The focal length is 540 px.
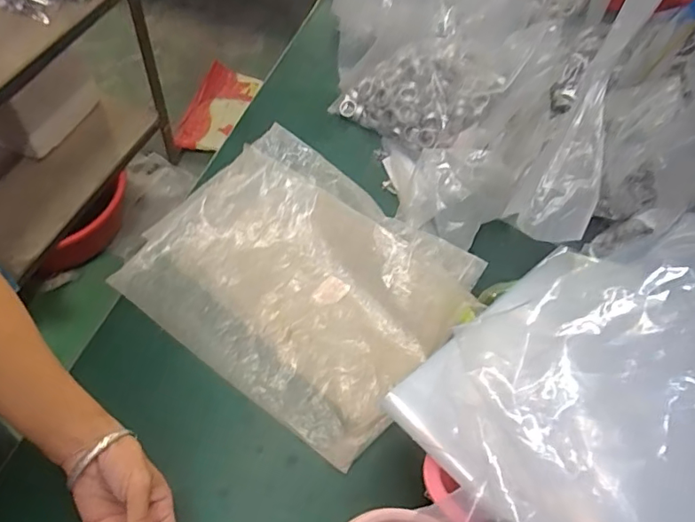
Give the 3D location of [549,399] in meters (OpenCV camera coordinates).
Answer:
(0.143, 0.099, 0.389)

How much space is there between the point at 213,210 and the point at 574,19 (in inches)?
24.34

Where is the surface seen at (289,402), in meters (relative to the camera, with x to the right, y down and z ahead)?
(-0.060, 0.147, 0.544)

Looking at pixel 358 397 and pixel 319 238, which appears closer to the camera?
pixel 358 397

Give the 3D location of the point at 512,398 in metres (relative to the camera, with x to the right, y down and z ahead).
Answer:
(0.114, 0.096, 0.378)

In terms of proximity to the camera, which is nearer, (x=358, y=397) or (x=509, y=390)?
(x=509, y=390)

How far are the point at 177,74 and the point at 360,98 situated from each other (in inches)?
56.08

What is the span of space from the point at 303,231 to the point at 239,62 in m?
1.555

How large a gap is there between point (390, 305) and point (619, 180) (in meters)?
0.294

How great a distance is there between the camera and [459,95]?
2.419 feet

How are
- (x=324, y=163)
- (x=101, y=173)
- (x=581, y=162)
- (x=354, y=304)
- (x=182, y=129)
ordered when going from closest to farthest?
(x=581, y=162) < (x=354, y=304) < (x=324, y=163) < (x=101, y=173) < (x=182, y=129)

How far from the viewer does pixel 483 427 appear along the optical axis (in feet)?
1.308

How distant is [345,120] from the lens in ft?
2.601

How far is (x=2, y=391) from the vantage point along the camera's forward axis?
37.9 cm

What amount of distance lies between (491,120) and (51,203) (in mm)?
1261

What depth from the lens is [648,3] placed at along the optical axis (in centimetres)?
31.9

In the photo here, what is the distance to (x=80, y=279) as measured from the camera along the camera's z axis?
1386 mm

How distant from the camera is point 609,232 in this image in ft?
2.217

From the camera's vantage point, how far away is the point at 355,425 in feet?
1.742

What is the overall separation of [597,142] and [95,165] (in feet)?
4.750

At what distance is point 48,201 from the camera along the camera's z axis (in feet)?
4.786

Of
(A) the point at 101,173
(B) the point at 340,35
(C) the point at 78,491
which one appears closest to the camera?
(C) the point at 78,491

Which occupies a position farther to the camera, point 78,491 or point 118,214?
point 118,214
